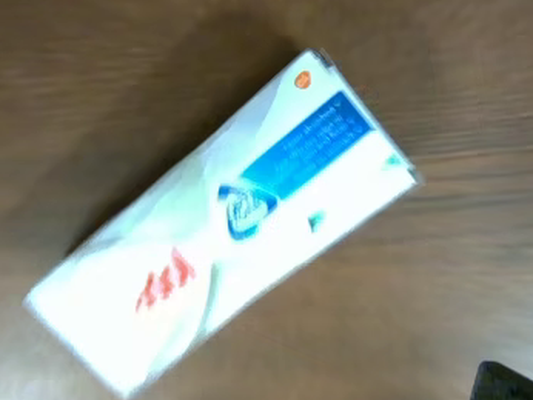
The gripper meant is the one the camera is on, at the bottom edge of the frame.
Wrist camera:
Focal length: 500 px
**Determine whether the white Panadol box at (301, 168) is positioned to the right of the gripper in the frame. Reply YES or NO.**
YES

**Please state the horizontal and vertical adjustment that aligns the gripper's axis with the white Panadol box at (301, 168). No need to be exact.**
right 0.02 m and up 0.02 m

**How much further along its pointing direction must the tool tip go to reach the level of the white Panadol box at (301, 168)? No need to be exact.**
0.06 m

